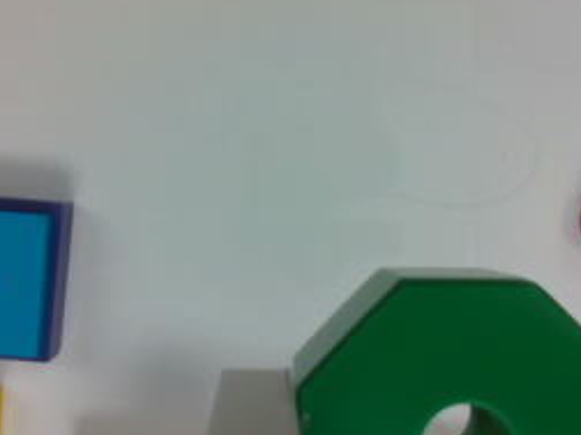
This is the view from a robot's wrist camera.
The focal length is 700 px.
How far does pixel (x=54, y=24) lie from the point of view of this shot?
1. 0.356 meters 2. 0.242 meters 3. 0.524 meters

1

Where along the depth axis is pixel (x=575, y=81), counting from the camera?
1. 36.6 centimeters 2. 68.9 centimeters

1

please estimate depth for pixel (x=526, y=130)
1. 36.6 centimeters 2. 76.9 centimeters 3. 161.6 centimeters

1

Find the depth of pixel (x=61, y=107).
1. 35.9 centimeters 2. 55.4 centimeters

1

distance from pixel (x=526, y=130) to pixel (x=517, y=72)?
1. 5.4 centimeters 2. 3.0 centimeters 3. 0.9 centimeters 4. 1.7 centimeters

2

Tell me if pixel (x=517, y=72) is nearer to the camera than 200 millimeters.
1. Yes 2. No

2

